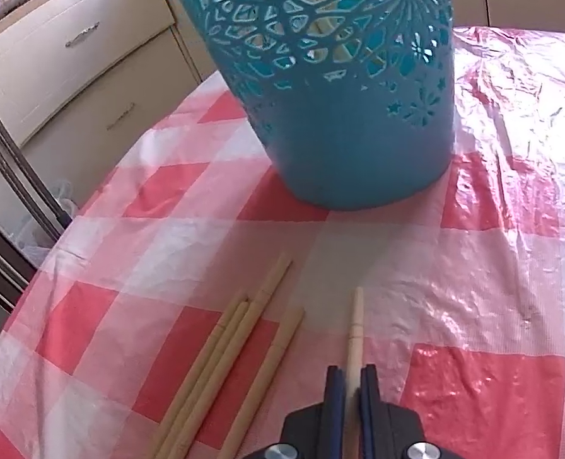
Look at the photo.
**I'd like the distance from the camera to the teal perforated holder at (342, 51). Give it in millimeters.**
around 126 mm

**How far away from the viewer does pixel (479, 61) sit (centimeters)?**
around 25.8 cm

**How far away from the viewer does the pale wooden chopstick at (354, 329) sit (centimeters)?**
around 13.8 cm

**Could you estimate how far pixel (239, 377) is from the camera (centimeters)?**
around 14.3 cm

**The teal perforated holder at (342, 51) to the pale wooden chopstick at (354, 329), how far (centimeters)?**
around 10.1 cm

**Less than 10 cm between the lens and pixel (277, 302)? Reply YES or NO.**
NO

